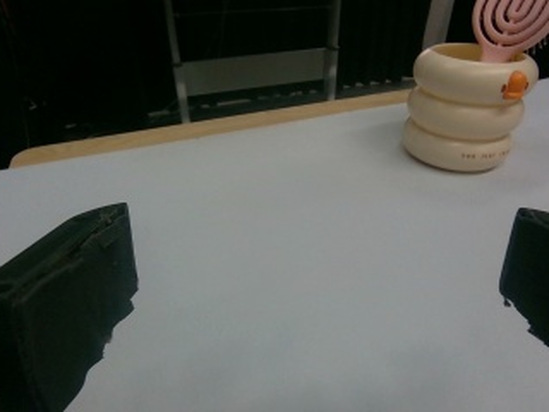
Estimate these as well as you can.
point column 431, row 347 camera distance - 20 cm
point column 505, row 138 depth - 33 cm
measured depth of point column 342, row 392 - 18 cm
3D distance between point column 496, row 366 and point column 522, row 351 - 2 cm
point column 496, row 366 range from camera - 19 cm
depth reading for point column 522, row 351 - 19 cm
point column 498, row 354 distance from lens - 19 cm
